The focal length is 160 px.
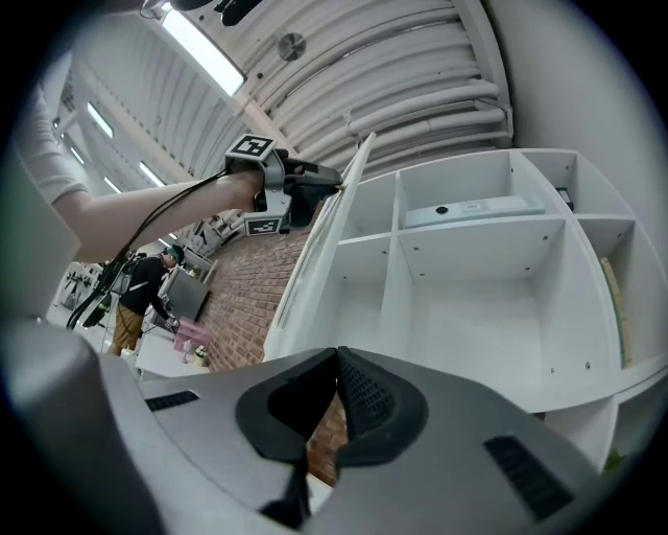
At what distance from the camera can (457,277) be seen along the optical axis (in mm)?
431

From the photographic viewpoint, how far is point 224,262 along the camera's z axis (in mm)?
2447

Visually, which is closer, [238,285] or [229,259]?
[238,285]

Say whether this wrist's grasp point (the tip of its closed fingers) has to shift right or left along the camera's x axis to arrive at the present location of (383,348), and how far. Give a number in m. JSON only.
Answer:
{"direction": "right", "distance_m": 0.092}

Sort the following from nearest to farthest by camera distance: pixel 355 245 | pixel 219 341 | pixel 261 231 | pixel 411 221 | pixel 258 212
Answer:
pixel 258 212, pixel 261 231, pixel 411 221, pixel 355 245, pixel 219 341

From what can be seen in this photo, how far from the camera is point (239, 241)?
2.532 meters

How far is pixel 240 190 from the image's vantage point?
202mm

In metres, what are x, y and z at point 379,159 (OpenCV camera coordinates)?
(0.331, -0.815, 1.051)

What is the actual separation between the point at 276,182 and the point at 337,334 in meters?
0.541

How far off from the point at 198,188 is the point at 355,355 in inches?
11.29

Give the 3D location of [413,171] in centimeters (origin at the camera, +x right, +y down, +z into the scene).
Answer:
(28.7, -34.8, 49.9)

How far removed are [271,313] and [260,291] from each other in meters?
0.333

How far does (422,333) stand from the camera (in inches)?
17.24

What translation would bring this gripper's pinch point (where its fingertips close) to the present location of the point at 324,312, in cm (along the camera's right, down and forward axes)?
(-3.6, 11.5, 44.6)

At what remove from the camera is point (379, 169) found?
1.131m

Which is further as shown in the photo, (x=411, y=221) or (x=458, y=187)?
(x=458, y=187)

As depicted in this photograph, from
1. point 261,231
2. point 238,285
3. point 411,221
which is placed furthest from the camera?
point 238,285

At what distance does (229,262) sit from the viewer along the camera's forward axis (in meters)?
2.279

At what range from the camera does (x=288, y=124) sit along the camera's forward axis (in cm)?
125.8

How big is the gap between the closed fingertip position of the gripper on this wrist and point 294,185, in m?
0.230

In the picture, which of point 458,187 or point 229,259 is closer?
point 458,187

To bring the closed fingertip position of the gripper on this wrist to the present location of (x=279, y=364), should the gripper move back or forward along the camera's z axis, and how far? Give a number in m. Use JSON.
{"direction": "back", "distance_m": 0.026}

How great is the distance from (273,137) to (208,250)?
3.407 metres

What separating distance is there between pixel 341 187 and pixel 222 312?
188.3 centimetres

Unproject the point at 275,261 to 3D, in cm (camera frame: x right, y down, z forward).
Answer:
(-54.9, -4.0, 136.9)

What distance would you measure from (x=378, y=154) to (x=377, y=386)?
1349mm

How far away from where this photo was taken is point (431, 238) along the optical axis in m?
0.347
